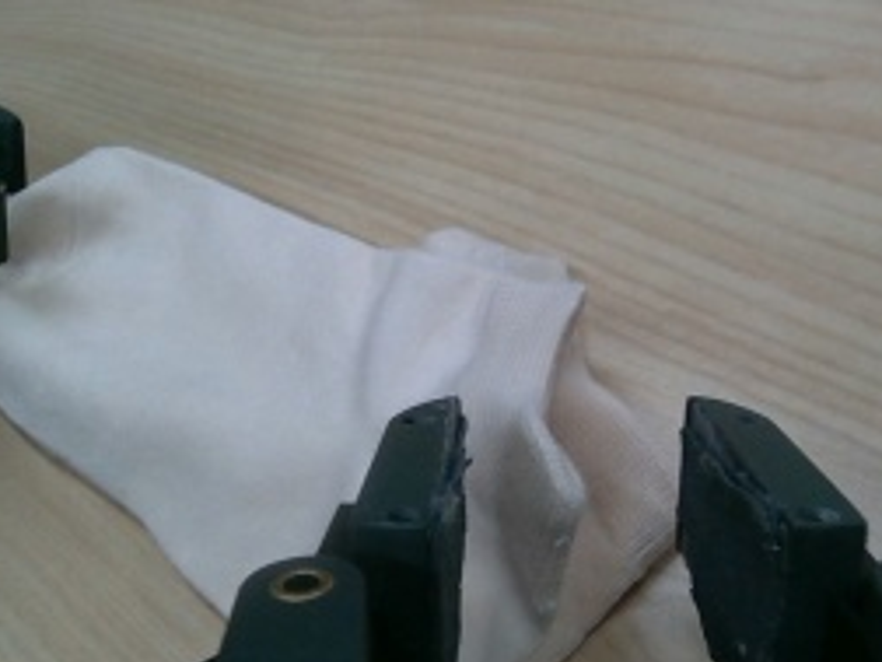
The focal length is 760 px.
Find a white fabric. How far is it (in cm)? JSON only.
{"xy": [201, 341], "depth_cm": 17.5}
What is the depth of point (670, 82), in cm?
19.0
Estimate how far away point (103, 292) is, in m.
0.188
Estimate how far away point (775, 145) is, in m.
0.170
